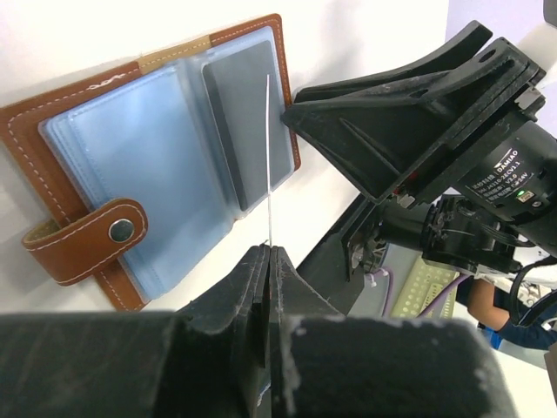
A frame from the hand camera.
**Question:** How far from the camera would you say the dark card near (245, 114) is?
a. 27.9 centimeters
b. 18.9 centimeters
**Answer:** b

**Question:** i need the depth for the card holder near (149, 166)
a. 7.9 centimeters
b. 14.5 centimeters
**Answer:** b

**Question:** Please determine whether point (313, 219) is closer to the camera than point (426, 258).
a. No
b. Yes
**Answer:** b

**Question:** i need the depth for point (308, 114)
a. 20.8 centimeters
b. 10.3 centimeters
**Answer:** a

